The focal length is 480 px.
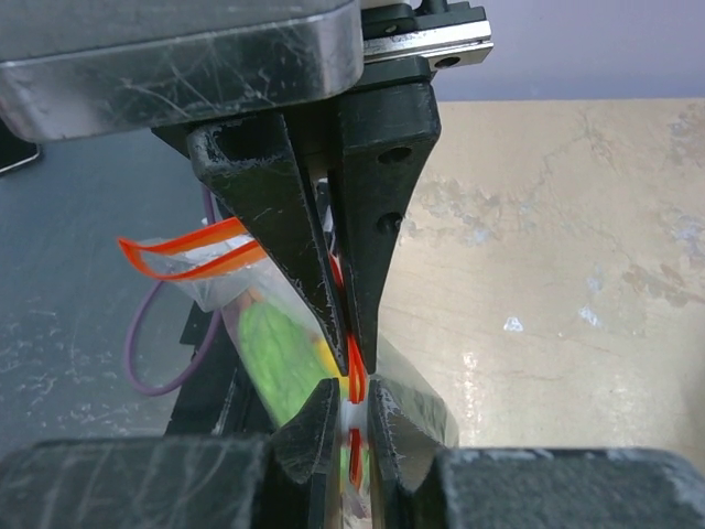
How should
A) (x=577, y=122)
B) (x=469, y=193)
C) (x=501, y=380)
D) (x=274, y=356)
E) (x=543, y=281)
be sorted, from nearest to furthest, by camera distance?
(x=274, y=356) < (x=501, y=380) < (x=543, y=281) < (x=469, y=193) < (x=577, y=122)

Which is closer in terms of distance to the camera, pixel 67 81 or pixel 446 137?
pixel 67 81

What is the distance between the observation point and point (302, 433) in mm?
93

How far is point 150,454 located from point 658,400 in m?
0.449

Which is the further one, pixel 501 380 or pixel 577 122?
pixel 577 122

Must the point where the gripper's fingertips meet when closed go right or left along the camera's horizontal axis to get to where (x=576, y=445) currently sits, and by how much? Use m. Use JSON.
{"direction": "right", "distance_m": 0.177}

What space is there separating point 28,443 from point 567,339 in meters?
0.492

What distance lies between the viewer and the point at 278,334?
28.6cm

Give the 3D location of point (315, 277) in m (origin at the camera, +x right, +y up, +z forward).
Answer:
(-0.011, -0.004, 0.147)

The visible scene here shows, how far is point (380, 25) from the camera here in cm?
10.3

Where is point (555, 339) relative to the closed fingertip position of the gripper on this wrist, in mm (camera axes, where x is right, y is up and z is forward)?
(183, -30, 280)

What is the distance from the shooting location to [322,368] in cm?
27.1

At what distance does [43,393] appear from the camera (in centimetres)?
45.4

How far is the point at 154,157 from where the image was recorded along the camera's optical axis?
2.094 ft

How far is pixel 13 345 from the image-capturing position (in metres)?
0.491

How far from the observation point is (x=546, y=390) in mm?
400

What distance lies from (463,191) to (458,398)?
0.245m

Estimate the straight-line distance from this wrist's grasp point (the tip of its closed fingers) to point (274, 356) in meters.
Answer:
0.144

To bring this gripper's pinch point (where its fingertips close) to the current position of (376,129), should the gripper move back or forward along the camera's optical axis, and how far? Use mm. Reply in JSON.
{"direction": "back", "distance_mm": 45}

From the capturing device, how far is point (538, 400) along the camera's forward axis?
0.396 metres

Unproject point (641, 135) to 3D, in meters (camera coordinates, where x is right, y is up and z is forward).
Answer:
(0.345, 0.154, 0.560)

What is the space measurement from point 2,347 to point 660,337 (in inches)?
25.06

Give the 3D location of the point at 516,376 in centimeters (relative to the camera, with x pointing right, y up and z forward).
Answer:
(14.3, -9.8, 41.2)

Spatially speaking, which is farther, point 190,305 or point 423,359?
point 190,305

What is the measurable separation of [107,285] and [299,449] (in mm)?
505

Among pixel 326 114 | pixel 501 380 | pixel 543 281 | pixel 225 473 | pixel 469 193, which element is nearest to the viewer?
pixel 225 473

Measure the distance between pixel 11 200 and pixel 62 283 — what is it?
0.617 ft
